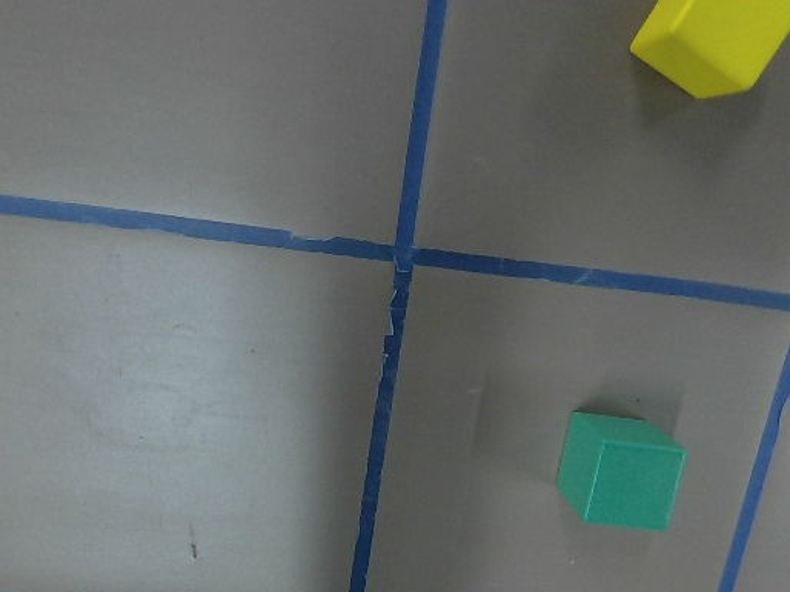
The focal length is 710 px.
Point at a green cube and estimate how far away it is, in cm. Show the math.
Position in the image: (618, 469)
Endpoints: (560, 462), (681, 482)
Size in the image = √((681 - 560)² + (482 - 462)²) = 123 px
True size ≈ 6.7 cm
Distance from the camera = focal length · true size / size in the image = 710 · 6.7 / 123 = 38.7 cm
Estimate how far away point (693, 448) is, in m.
0.438
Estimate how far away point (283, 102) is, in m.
0.374
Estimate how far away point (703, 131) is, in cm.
38.8
